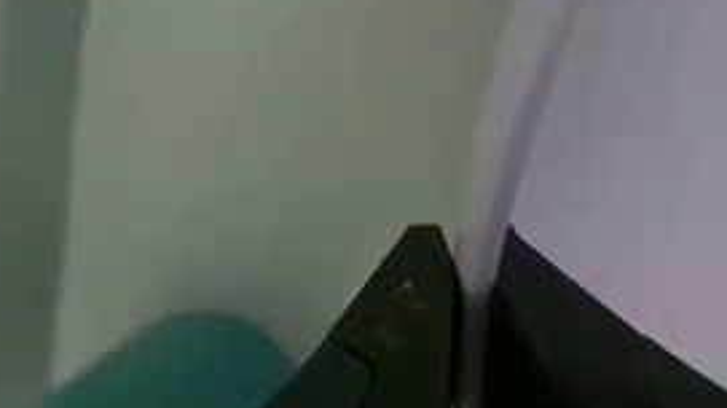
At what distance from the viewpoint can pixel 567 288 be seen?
8.3cm

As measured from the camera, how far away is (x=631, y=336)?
73mm

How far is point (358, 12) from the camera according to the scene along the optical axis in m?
0.187

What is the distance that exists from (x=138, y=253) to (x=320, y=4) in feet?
0.241

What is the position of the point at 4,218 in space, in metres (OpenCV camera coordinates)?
(-0.081, 0.003, 0.199)

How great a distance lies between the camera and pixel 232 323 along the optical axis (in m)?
0.214

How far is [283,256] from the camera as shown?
20.8 centimetres

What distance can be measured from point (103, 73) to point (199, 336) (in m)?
0.066

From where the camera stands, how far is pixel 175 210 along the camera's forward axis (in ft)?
0.673

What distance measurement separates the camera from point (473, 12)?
0.184m

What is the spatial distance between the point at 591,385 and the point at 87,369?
6.83 inches

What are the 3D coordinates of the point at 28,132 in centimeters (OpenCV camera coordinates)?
(-7.5, -1.6, 19.6)

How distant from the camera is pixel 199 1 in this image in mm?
188

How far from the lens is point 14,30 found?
0.188 m

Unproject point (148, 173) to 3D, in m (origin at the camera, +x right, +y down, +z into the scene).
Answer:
(-0.049, -0.008, 0.202)

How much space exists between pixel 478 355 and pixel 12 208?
143 millimetres
